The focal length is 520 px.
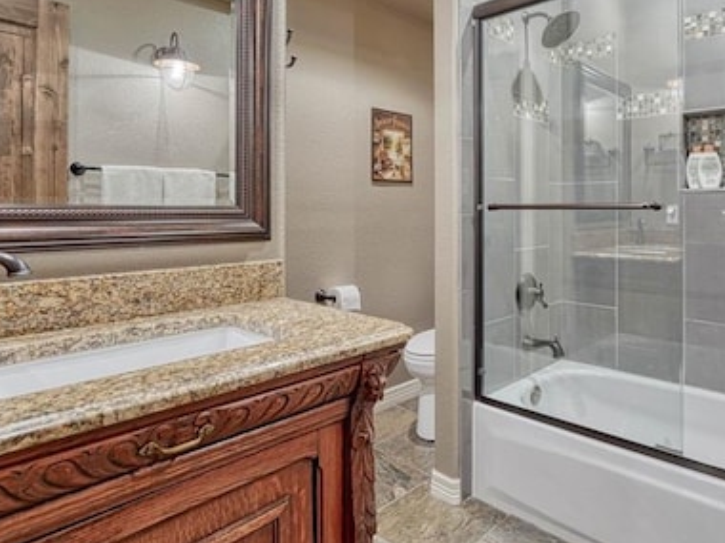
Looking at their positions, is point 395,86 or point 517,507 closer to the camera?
point 517,507

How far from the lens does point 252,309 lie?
1.43 m

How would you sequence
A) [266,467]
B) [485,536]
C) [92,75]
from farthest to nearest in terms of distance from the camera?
[485,536] → [92,75] → [266,467]

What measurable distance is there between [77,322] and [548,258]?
6.12 feet

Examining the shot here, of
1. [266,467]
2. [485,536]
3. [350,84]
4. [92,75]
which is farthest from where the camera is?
[350,84]

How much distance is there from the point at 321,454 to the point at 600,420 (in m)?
1.36

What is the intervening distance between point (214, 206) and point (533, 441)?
1.39 metres

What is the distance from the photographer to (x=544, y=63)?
2.22 metres

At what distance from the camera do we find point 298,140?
2750 mm

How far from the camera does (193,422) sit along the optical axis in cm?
91

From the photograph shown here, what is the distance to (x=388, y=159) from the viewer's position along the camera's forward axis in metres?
3.13

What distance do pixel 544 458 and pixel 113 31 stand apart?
1874 millimetres

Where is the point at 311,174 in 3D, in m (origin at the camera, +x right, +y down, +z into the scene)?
(-0.24, -0.53, 2.82)

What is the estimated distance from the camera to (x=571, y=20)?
2024 mm

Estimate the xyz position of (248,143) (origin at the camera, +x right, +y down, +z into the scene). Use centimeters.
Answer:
(-30, -36, 148)

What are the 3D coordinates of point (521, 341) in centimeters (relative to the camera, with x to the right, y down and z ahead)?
(75, 32, 234)

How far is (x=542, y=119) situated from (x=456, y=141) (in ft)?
1.91

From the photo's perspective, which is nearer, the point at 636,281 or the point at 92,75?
the point at 92,75

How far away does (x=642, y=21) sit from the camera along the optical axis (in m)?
1.89

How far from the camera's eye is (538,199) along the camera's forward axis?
7.55 feet

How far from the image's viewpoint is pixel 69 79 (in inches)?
49.8

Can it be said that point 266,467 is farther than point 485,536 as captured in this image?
No

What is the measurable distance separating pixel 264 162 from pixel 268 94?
0.64ft
